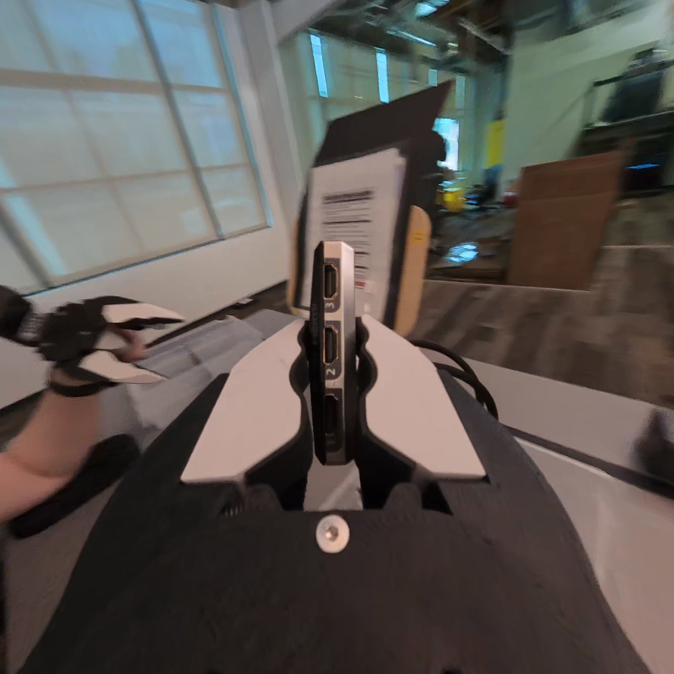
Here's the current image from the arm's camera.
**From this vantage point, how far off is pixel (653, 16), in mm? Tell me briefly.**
The estimated depth of pixel (653, 16) from the camera is 3741 millimeters.

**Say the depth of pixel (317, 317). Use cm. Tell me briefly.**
The range from the camera to pixel (317, 317) is 11.2 centimeters.

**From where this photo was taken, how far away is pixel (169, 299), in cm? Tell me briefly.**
From the viewpoint of this photo, pixel (169, 299) is 286.8 centimeters away.

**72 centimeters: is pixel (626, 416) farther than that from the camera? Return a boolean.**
False

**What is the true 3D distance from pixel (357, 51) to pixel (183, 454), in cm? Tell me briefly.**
The straight-line distance between pixel (357, 51) and pixel (183, 454) is 587.0 centimeters.

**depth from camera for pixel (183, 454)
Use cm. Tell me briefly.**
Measured from the camera, pixel (183, 454) is 6.8 centimeters away.

